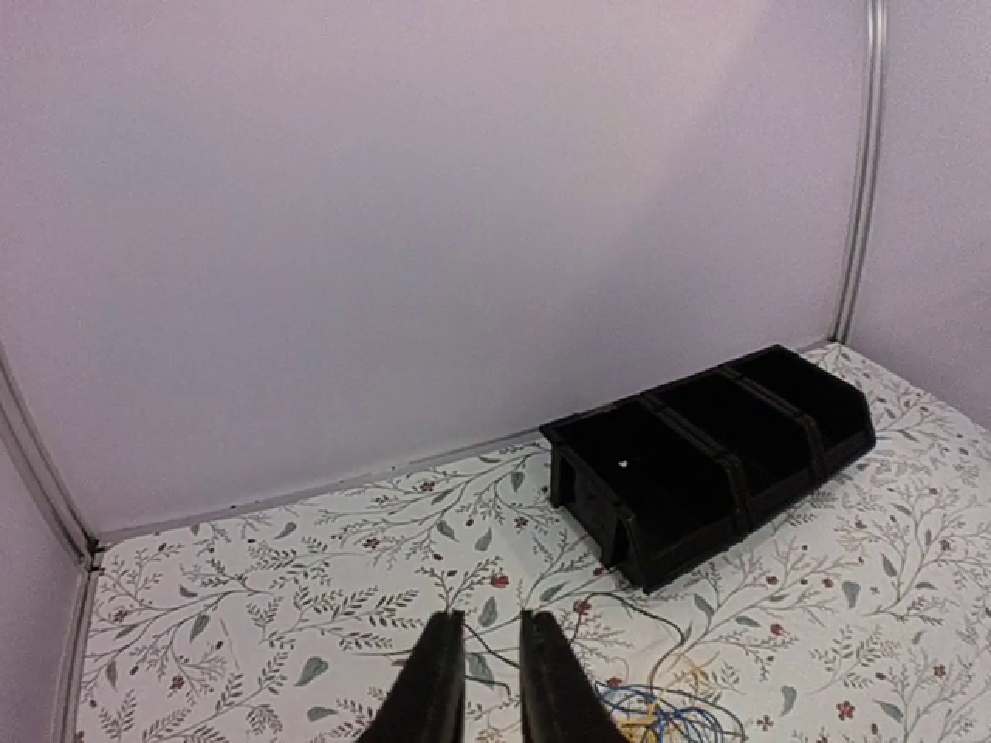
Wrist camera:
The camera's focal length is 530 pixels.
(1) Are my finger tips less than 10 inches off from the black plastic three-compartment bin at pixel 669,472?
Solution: Nope.
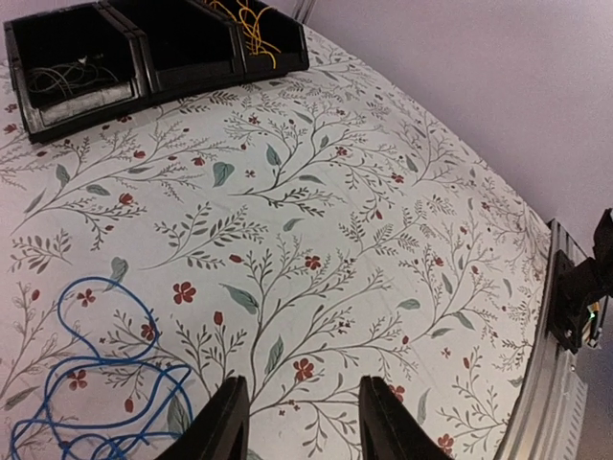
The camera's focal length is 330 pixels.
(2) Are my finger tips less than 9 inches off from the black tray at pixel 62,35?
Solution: Nope.
